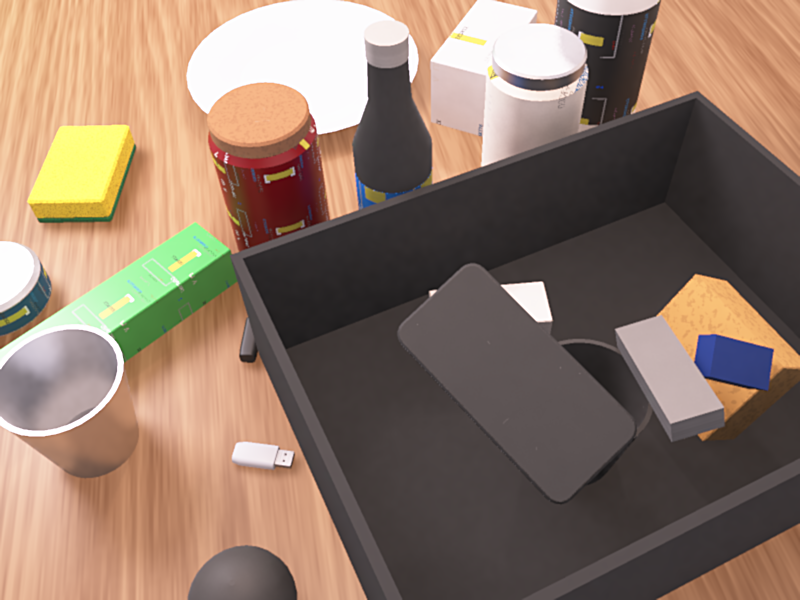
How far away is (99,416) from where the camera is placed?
52.8 cm

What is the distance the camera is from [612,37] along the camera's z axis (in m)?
0.685

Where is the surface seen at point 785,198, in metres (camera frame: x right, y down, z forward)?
(0.288, -0.076, 0.600)

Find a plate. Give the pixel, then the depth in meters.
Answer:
[293, 57], 0.906 meters

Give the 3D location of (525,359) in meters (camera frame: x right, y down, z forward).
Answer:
(0.079, 0.037, 0.507)

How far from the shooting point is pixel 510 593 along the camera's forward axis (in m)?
0.522

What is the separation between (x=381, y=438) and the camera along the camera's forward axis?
59.7 centimetres

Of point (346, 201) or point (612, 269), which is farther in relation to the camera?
point (346, 201)

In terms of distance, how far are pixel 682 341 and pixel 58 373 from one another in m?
0.453

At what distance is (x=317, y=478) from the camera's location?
1.796 feet

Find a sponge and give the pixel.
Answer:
(83, 175)

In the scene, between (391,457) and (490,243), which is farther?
(490,243)

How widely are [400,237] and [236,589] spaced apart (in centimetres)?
27.9

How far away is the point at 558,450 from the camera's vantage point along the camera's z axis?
49.3cm

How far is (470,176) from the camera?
0.602 meters

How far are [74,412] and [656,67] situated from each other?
681 mm

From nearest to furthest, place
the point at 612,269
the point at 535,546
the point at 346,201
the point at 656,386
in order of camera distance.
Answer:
the point at 656,386, the point at 535,546, the point at 612,269, the point at 346,201

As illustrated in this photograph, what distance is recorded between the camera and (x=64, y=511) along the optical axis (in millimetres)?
572

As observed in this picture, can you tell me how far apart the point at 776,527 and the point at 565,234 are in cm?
29.5
